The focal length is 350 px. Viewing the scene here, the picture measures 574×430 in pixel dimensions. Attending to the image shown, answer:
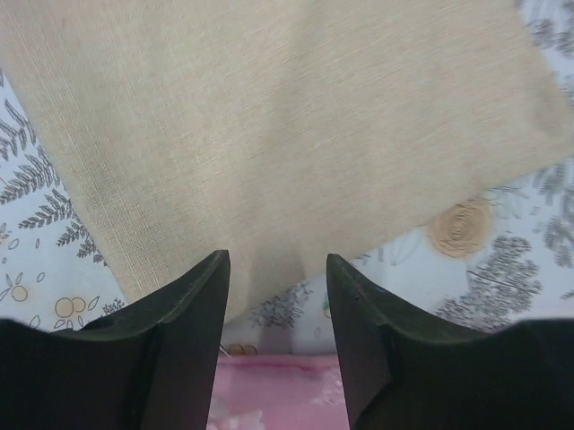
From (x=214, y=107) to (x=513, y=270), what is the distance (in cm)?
19.4

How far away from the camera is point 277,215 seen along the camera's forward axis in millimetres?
191

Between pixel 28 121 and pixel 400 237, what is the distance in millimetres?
205

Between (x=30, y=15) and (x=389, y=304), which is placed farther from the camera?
(x=30, y=15)

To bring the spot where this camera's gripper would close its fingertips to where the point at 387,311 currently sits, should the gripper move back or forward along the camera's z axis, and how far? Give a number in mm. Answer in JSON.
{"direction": "back", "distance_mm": 64}

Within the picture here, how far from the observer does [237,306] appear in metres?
0.195

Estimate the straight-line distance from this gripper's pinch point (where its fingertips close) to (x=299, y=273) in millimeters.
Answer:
49

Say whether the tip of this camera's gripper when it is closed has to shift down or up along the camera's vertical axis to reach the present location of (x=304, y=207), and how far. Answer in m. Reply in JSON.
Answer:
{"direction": "up", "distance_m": 0.024}

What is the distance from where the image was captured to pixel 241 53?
0.584ft

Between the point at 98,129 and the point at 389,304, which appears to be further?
the point at 98,129

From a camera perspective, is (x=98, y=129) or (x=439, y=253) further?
(x=439, y=253)

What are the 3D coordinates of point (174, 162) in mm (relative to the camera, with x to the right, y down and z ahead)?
(-55, -29, 183)

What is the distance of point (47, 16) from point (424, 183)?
21.2 cm

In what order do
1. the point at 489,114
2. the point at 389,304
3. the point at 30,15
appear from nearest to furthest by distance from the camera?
the point at 389,304 < the point at 30,15 < the point at 489,114

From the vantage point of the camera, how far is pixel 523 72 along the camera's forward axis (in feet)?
0.631

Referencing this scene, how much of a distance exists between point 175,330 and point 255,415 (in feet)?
0.451

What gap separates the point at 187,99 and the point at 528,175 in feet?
0.636

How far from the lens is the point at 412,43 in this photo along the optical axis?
0.610ft

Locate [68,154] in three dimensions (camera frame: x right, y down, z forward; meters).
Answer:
(-0.108, -0.033, 0.179)

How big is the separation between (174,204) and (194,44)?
82 millimetres

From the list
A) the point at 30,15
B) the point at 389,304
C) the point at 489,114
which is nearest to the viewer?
the point at 389,304

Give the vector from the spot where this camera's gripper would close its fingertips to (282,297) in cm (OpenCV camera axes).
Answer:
(0.3, 2.6, 4.7)

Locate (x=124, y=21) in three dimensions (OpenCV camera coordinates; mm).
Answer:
(-78, -98, 174)

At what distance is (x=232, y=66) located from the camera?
179 millimetres

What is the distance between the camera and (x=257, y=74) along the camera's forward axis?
0.592 ft

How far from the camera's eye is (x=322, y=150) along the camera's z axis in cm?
18.9

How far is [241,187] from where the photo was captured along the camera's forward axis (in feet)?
0.615
